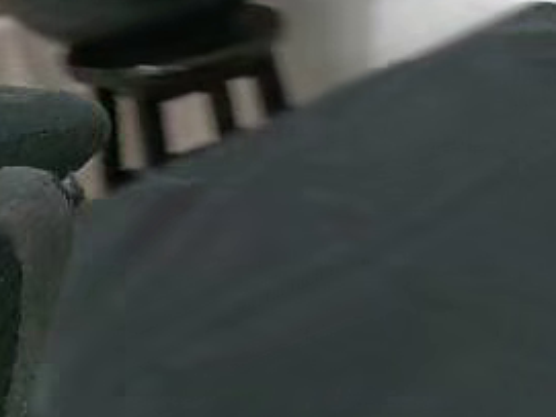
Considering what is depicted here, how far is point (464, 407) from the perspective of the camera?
323 millimetres

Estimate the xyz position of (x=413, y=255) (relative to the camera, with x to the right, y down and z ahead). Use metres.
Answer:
(0.066, 0.022, 0.416)

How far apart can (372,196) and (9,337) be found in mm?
403

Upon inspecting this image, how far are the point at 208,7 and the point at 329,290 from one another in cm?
52.6

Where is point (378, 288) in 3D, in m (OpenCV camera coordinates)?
(0.047, 0.036, 0.396)

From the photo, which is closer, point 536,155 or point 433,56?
point 536,155

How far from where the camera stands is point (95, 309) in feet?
1.343

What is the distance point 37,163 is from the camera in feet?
0.587

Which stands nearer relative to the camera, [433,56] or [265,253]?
[265,253]

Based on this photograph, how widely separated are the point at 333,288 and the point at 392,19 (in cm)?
60.3

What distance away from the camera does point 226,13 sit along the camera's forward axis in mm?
882

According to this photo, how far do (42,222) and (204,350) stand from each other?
0.287 meters

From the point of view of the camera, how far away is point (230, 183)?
0.513 m

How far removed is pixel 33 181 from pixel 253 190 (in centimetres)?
40.6

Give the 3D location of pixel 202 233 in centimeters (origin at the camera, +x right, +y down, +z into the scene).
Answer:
(-4.2, 1.3, 46.3)

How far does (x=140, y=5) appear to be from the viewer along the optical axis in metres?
0.819

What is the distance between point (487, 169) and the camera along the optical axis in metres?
0.488

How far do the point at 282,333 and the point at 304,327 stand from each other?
11mm

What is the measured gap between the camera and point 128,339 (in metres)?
0.384

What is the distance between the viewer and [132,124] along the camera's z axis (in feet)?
3.022
